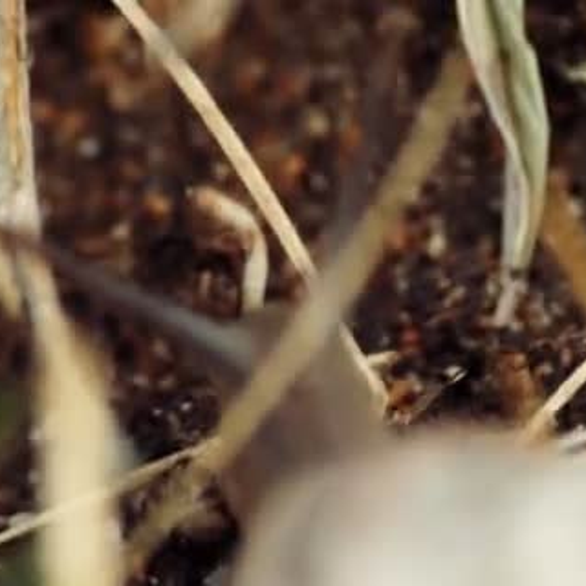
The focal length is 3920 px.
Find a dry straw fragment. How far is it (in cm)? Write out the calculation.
Position in the image: (317, 303)
Endpoints: (138, 563), (467, 72)
Size in pixels = √((467 − 138)² + (563 − 72)²) = 591 px
Real size ≈ 2.8 cm
Depth = focal length × real size ÷ size in pixels = 3920 × 2.8 ÷ 591 = 18.6 cm
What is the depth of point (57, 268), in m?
0.183
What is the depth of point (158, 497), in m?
0.193
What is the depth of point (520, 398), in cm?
19.5
